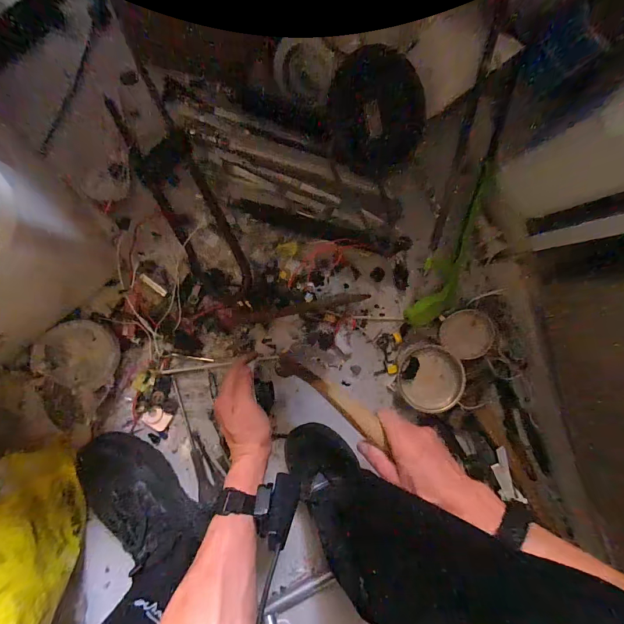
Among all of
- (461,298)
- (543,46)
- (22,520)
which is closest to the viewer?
(22,520)

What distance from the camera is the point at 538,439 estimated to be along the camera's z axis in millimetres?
574

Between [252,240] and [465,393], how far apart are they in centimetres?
43.9

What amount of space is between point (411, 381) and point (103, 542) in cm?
53.9

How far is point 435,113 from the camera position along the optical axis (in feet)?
1.573

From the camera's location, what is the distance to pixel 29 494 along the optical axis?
0.407m

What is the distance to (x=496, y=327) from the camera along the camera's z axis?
0.568 metres

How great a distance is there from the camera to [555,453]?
1.814 feet

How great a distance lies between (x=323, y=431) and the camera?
0.521 metres

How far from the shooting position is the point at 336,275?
548mm

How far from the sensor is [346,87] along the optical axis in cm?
47.6

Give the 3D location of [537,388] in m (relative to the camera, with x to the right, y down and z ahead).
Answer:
(0.383, 0.130, 0.566)

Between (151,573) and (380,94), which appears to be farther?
(380,94)

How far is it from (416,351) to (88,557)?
59.2 cm

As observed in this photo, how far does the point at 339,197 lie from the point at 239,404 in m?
0.339

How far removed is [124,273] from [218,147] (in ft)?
0.744

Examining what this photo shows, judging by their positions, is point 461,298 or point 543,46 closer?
point 543,46

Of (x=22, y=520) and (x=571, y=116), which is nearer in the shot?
(x=22, y=520)

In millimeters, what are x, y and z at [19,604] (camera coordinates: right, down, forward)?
(-307, 307, 350)

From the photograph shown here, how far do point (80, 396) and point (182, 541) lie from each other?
0.237 m

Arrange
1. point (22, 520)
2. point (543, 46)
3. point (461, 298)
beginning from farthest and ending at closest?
1. point (461, 298)
2. point (543, 46)
3. point (22, 520)

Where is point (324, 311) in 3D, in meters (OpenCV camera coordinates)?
(0.020, -0.001, 0.543)

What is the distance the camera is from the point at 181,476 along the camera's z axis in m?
0.509
